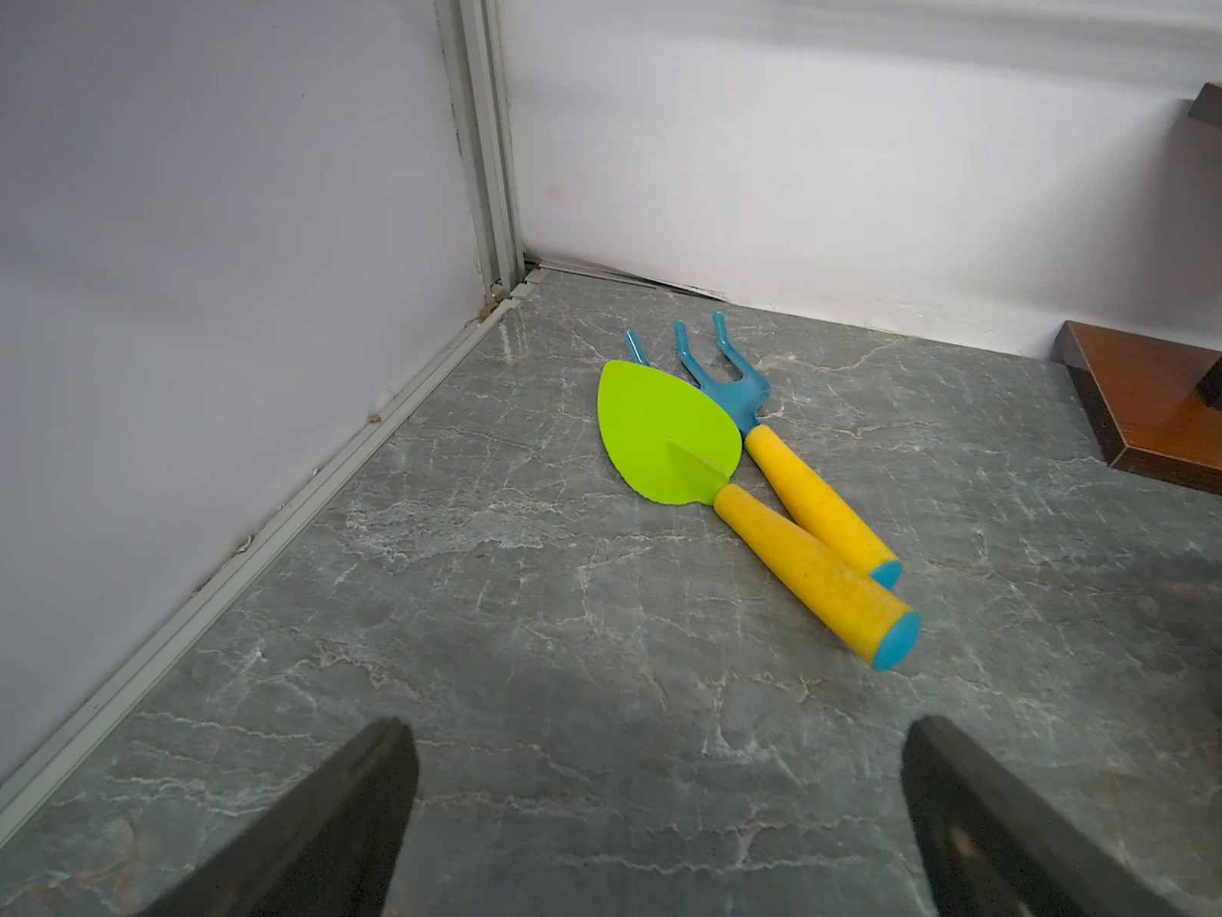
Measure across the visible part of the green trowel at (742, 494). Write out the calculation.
Actual size ≈ 19.8 cm
Edge pixels: (599, 389), (919, 626)
Size in pixels = √((919 − 599)² + (626 − 389)²) = 398 px
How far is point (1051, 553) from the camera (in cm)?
25.4
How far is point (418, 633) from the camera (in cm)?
21.1
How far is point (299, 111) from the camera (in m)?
0.275
